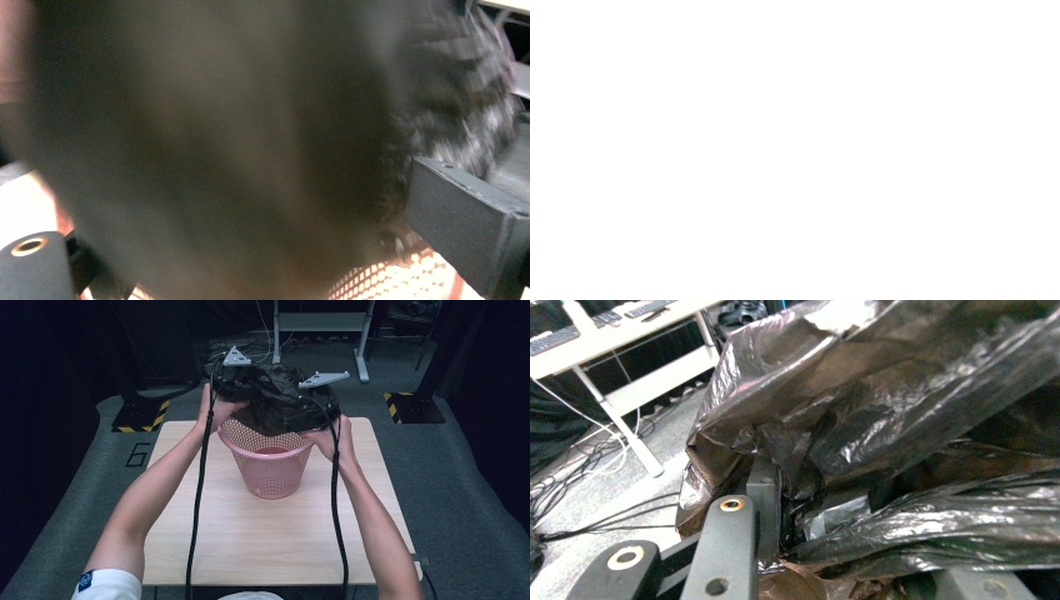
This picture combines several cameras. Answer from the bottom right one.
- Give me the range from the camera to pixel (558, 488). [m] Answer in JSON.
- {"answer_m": 1.652}
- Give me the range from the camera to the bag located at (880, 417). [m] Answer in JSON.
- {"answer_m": 0.072}
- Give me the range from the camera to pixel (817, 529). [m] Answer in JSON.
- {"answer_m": 0.081}
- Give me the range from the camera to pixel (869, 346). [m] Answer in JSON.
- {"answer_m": 0.065}
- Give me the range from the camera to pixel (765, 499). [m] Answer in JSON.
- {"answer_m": 0.081}
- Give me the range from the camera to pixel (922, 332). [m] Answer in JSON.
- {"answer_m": 0.062}
